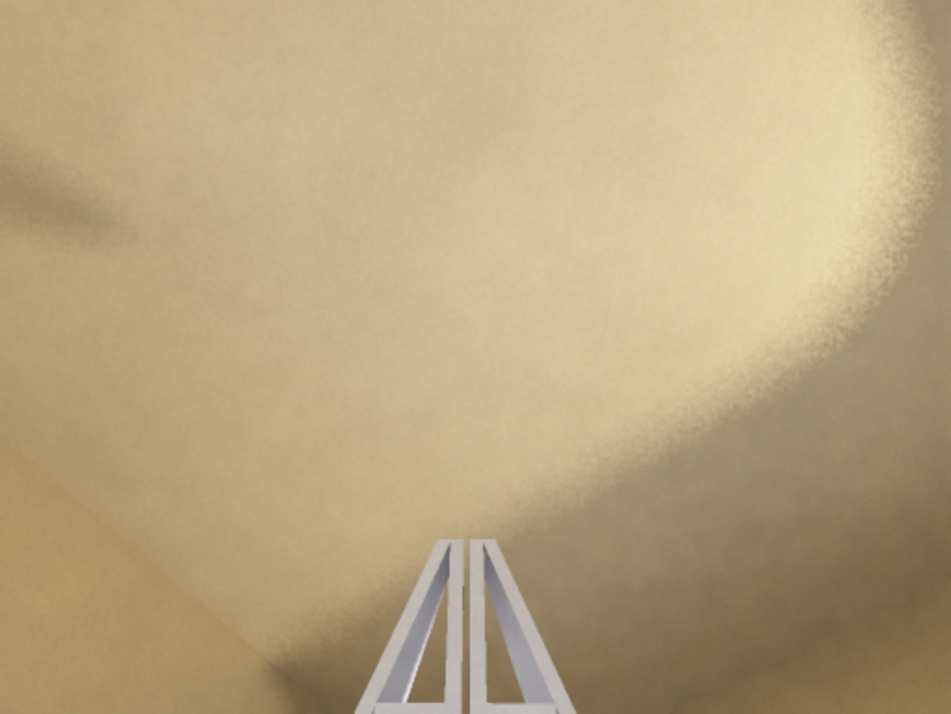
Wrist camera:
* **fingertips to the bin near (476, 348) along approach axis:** 5 cm
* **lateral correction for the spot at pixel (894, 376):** right
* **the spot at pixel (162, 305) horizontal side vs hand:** left
